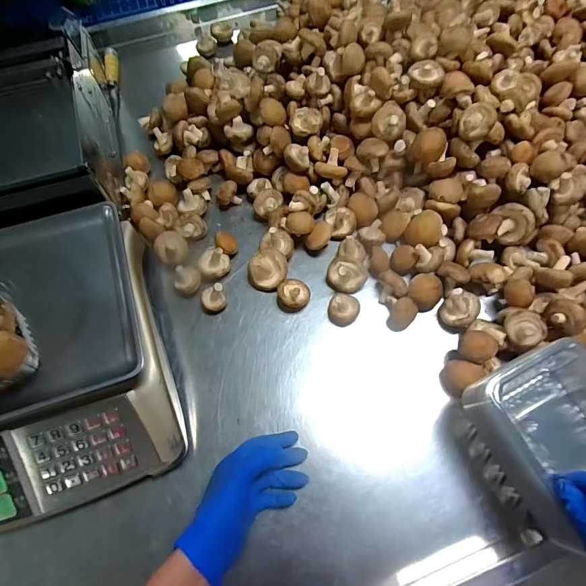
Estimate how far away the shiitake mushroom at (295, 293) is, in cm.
53.0
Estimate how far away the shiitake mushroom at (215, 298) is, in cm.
52.9
